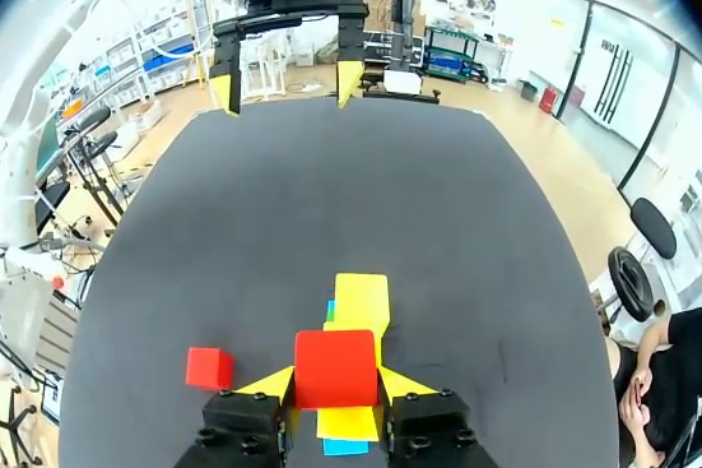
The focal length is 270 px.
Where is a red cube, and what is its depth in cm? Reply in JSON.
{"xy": [335, 365], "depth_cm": 9.8}
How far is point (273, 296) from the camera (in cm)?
24.4
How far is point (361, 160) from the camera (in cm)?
35.7
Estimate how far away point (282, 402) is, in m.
0.078
